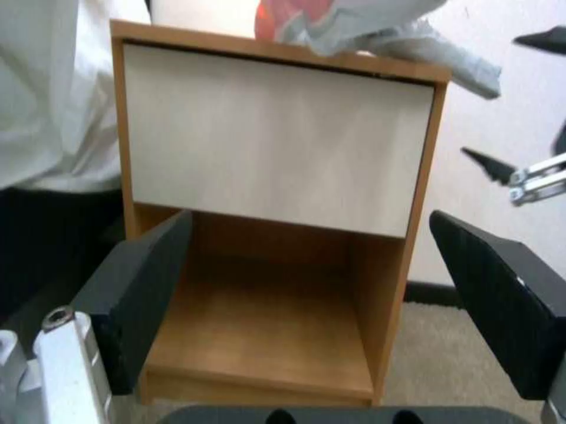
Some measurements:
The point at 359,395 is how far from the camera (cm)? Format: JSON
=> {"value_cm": 45.6}
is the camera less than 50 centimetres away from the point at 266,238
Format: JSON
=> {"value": false}
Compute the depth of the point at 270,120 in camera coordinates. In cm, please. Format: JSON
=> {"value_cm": 33.3}
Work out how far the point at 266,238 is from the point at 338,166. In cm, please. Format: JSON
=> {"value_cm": 38.7}
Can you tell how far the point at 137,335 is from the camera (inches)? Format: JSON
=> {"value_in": 3.3}
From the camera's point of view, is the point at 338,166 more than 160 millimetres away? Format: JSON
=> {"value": true}
